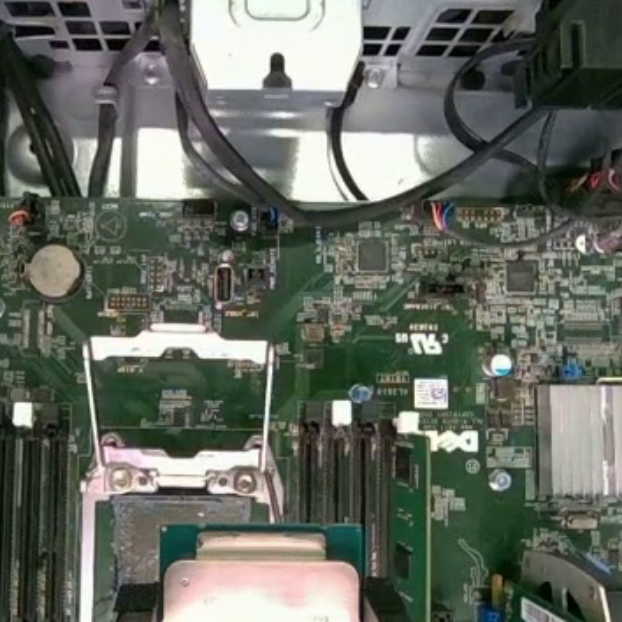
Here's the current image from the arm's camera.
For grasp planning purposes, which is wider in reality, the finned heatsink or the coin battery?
The finned heatsink.
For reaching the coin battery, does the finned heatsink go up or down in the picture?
Up.
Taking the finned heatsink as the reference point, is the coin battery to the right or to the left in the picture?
Left.
